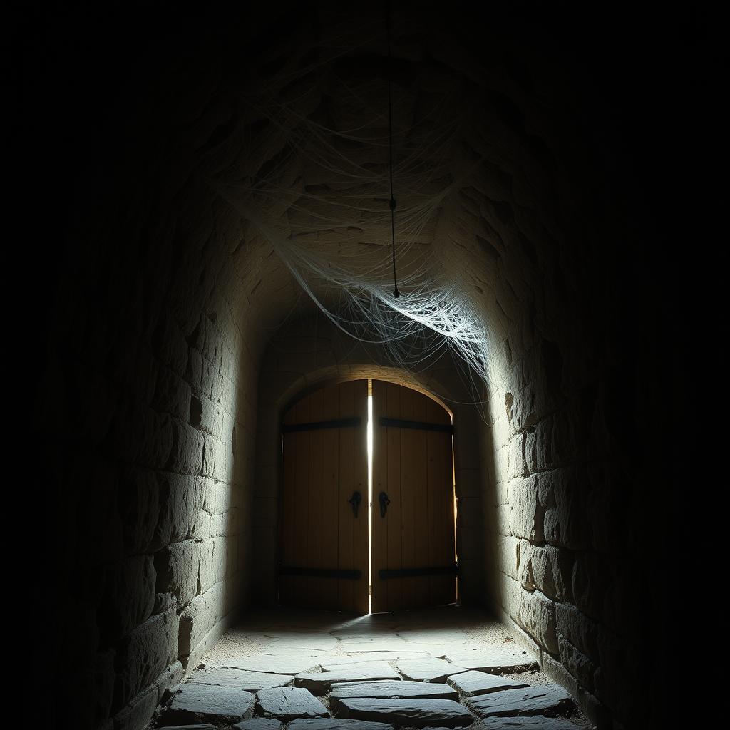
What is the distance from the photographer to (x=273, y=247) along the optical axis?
11.0 ft

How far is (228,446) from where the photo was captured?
351 centimetres

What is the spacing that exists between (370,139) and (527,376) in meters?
1.39

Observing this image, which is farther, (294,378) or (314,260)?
(294,378)

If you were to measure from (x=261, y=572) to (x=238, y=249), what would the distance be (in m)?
2.67

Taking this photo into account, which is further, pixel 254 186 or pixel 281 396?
pixel 281 396

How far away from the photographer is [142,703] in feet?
6.40

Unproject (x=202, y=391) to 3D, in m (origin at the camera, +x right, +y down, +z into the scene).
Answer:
(-0.83, 0.14, 2.83)

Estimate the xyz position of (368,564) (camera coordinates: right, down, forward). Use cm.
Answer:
(3, 163, 455)

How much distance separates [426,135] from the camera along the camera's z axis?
98.1 inches

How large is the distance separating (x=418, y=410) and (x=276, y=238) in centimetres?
236

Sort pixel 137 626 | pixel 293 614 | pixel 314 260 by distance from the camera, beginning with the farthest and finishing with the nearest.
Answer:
pixel 293 614 > pixel 314 260 > pixel 137 626

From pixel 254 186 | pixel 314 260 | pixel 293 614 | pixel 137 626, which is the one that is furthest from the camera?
pixel 293 614

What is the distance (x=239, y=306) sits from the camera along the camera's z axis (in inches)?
138

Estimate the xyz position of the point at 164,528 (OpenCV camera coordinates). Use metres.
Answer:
(-0.82, 0.67, 2.27)

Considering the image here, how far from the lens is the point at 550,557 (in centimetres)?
250

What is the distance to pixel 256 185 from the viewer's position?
2.68m

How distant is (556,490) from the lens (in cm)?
241

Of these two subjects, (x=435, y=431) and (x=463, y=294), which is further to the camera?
(x=435, y=431)

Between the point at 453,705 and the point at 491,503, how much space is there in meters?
1.99

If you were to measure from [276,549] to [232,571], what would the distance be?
3.14 feet

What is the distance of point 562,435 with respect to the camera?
2.33 metres

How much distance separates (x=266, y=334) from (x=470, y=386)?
176 cm
